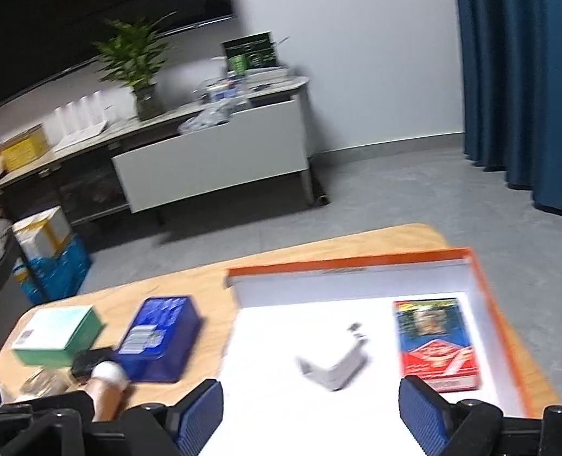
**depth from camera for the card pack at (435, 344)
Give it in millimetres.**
274 mm.

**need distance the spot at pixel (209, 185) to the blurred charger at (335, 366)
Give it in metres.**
1.07 m.

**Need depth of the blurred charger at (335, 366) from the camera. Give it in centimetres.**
27 cm.

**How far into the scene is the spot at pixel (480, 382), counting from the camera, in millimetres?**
250 mm.

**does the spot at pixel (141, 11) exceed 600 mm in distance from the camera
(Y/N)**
Y.

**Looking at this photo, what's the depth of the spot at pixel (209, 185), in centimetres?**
128 cm.

